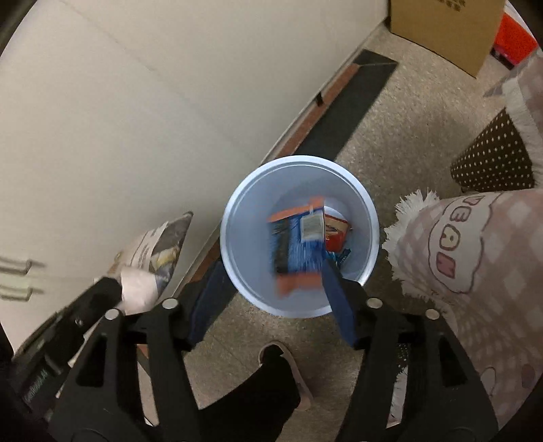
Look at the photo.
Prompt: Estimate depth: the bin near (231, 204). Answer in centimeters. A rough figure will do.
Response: Depth: 34 centimeters.

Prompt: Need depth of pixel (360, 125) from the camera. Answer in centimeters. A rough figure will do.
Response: It's roughly 55 centimeters from the lens.

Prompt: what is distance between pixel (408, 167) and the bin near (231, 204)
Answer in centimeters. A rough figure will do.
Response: They're about 48 centimeters apart.

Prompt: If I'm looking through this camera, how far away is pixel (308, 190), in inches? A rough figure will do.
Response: Roughly 16 inches.

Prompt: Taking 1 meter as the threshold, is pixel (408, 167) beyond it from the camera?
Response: No

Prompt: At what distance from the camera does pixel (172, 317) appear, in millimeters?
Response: Estimated at 70 millimeters.

